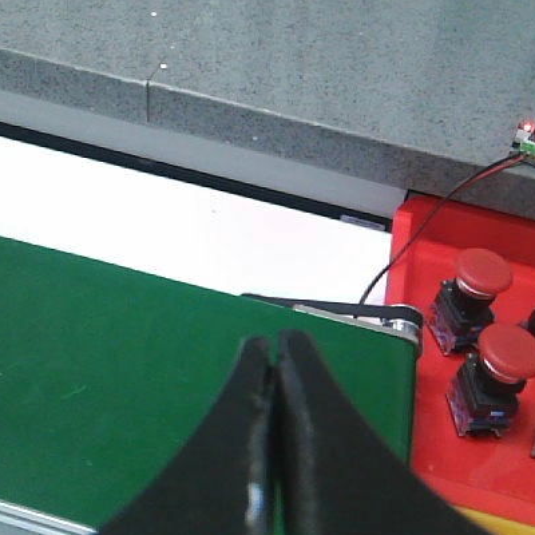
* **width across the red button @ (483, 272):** 1.4in
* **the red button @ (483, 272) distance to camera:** 16.9in
